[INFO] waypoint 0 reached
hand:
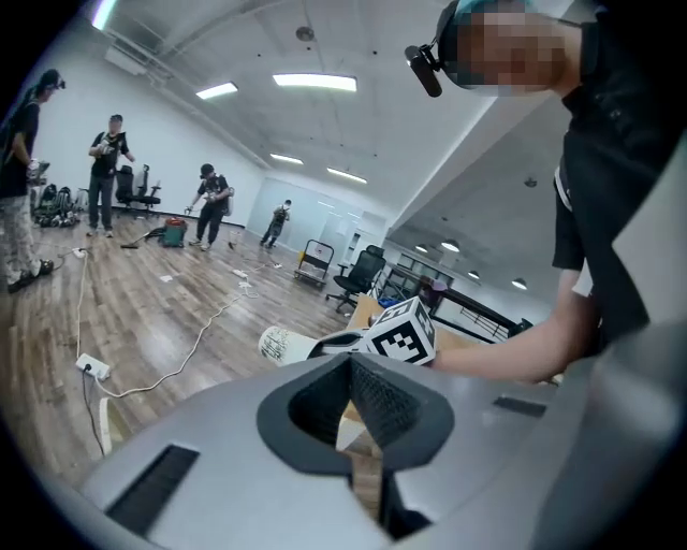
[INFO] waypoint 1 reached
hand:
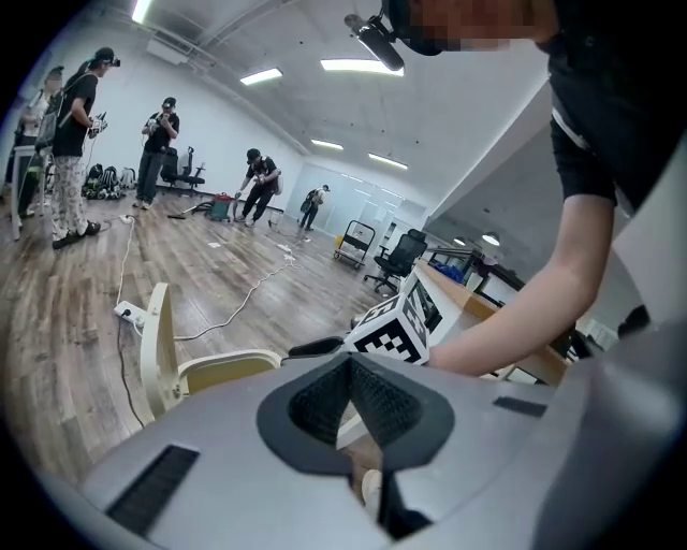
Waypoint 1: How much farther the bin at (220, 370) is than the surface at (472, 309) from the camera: 0.05 meters.
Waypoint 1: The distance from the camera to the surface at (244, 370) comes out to 0.33 meters.
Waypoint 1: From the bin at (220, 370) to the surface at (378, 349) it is 0.38 meters.
